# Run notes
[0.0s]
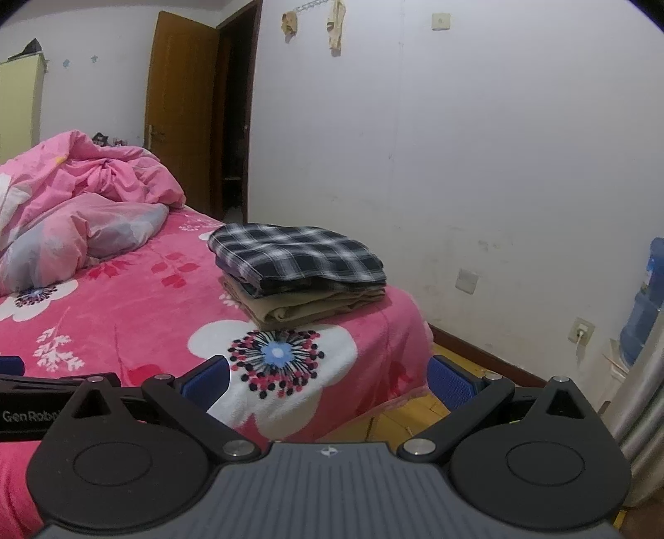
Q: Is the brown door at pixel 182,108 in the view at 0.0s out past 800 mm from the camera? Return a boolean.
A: True
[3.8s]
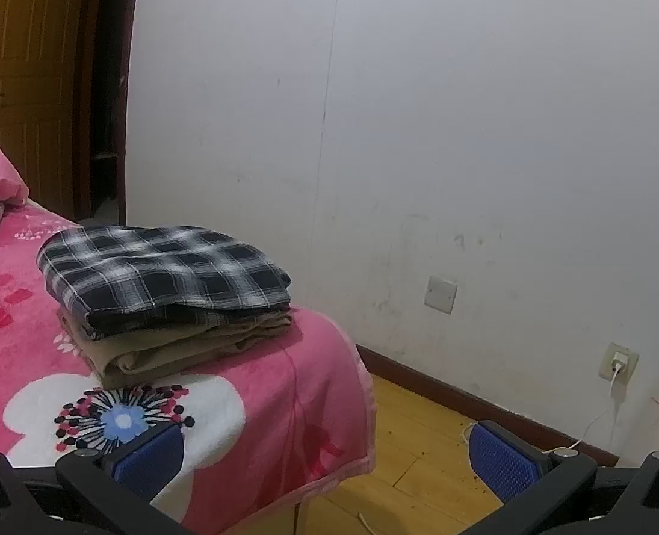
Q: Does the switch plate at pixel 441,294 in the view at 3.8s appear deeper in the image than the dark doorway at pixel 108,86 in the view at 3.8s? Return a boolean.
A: False
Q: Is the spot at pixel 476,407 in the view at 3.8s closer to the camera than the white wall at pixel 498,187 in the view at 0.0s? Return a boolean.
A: False
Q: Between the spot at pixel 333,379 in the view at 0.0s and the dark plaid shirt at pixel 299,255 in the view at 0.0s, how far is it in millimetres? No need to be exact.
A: 185 mm
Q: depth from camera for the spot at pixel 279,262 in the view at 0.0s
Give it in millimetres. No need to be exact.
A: 422 mm
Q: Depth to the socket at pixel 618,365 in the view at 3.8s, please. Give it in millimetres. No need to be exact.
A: 909 mm
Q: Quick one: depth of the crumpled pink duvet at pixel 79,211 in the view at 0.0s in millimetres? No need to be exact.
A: 549 mm
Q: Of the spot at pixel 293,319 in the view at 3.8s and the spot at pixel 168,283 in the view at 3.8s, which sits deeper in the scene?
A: The spot at pixel 293,319 in the view at 3.8s
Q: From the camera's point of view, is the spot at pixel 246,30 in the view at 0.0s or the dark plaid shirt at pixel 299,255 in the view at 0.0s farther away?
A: The spot at pixel 246,30 in the view at 0.0s
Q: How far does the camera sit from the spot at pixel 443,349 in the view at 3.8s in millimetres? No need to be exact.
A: 1228 mm
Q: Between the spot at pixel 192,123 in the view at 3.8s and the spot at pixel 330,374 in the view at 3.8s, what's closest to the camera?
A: The spot at pixel 330,374 in the view at 3.8s
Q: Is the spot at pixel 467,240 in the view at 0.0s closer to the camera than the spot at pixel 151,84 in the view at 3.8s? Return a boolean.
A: True
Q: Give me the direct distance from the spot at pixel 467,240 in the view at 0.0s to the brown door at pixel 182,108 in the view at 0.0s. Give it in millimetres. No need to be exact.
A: 2112 mm
